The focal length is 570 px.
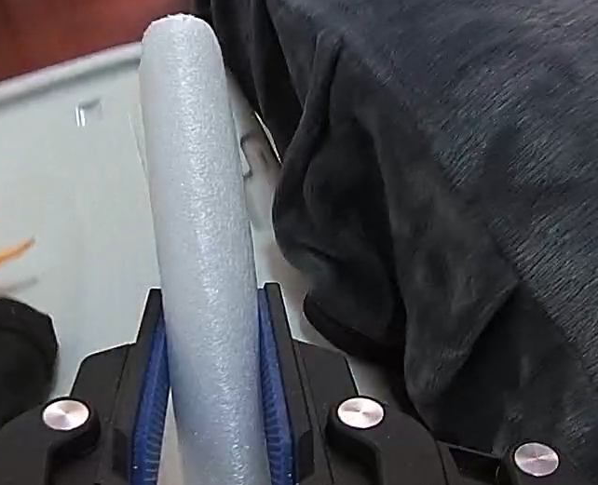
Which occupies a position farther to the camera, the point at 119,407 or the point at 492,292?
the point at 492,292

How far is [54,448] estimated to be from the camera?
0.229 feet

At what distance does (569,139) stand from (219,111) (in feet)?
0.312

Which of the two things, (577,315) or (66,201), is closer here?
(577,315)

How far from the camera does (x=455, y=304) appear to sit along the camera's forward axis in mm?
176

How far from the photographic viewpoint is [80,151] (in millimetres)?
379

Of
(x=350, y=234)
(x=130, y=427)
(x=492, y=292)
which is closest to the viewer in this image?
(x=130, y=427)

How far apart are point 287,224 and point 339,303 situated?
46mm

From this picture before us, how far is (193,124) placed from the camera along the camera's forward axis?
11.3 cm

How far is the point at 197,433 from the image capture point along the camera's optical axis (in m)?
0.104

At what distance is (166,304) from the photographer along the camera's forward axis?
0.110m

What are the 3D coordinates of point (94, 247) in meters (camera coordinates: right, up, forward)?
(-0.119, -0.004, 0.321)

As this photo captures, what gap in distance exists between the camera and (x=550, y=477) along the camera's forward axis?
0.069 metres

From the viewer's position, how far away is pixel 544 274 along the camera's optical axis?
0.456 feet

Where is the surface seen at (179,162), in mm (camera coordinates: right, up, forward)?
(-24, 16, 111)

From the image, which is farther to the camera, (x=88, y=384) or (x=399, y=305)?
(x=399, y=305)

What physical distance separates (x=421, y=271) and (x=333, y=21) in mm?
102

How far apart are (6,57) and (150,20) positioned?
1.291ft

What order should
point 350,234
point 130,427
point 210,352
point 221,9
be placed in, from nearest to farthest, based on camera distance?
point 130,427
point 210,352
point 350,234
point 221,9

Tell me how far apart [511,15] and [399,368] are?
15.8cm

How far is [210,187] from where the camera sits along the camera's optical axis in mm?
111

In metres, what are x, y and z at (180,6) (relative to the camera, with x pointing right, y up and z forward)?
(-0.287, 0.586, 1.311)

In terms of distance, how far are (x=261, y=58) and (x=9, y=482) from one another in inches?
11.66
